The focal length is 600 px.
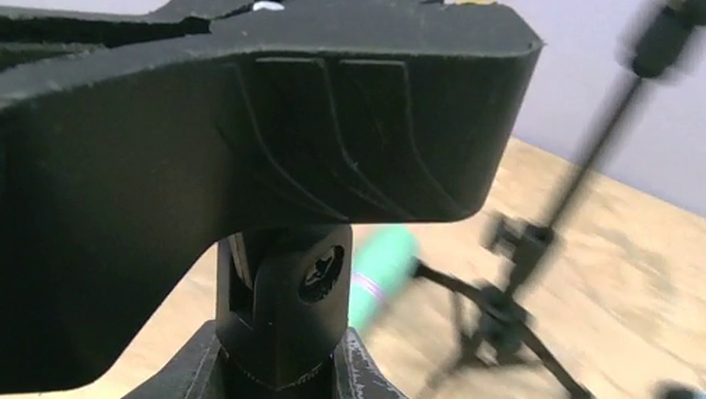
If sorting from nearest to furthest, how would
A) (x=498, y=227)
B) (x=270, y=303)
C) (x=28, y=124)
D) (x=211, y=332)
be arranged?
(x=28, y=124)
(x=270, y=303)
(x=211, y=332)
(x=498, y=227)

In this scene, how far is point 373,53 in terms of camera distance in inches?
2.73

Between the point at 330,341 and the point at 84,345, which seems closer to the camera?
the point at 84,345

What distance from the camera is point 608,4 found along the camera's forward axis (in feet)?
1.757

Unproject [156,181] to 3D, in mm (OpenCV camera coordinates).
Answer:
(-22, -2, 65)

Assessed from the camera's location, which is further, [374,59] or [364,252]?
[364,252]

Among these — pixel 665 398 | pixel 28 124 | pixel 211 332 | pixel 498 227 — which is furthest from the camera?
pixel 665 398

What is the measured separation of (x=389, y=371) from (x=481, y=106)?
1.262 feet

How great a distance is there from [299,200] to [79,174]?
0.099ft

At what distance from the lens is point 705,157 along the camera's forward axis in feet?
1.889

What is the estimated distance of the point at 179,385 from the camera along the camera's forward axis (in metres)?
0.096

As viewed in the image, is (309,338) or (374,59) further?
(309,338)

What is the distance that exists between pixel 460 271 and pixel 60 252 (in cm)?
47.0

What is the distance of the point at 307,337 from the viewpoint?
10.5cm

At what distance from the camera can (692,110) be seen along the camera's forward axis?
55.6 cm

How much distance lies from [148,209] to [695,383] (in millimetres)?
516

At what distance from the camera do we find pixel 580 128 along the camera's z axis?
613mm

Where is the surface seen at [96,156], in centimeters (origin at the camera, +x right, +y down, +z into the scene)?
(-2.5, -0.4, 5.7)

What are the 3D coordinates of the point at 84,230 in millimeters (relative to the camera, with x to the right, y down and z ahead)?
(-28, 3, 59)

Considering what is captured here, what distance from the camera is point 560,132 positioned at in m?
0.625

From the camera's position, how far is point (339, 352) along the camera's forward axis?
0.114m

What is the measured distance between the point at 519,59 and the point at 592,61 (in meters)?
0.546

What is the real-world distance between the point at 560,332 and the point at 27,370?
18.61 inches
